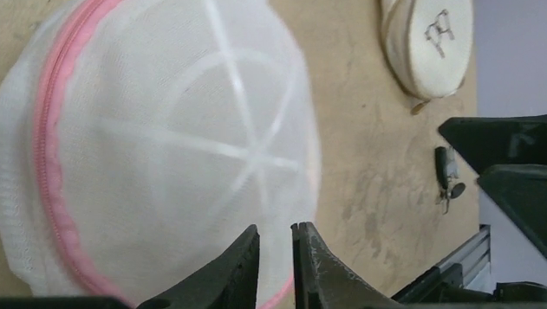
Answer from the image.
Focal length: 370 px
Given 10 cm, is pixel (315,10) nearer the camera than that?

no

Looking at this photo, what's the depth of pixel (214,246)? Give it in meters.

0.156

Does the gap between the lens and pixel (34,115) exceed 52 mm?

yes

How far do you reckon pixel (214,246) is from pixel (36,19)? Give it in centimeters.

11.5

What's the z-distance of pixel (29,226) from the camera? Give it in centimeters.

12.9

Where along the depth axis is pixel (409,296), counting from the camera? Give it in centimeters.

41.0

